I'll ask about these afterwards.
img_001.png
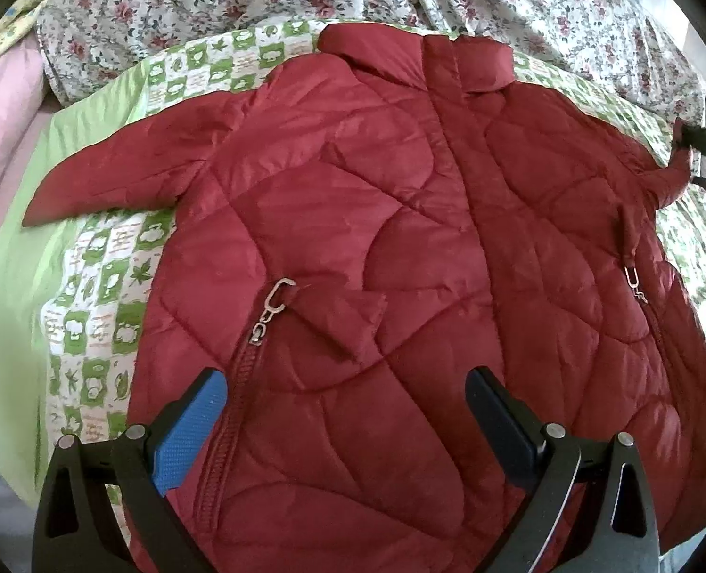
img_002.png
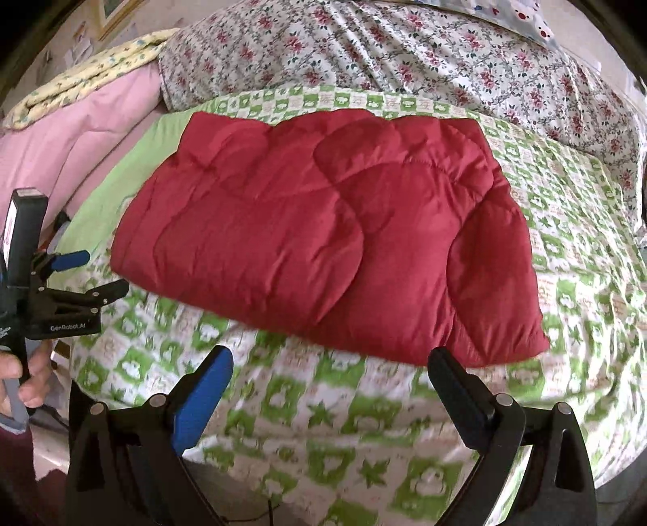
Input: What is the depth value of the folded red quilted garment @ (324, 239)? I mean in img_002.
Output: 16.9 cm
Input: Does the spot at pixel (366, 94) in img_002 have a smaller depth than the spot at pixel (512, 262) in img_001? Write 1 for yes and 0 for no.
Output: 0
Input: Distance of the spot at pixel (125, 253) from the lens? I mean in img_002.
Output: 22.9 cm
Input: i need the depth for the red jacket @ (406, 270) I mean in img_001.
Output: 17.5 cm
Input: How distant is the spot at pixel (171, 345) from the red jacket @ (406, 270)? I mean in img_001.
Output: 15.2 cm
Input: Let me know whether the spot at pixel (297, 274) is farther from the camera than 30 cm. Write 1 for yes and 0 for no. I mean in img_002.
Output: 0
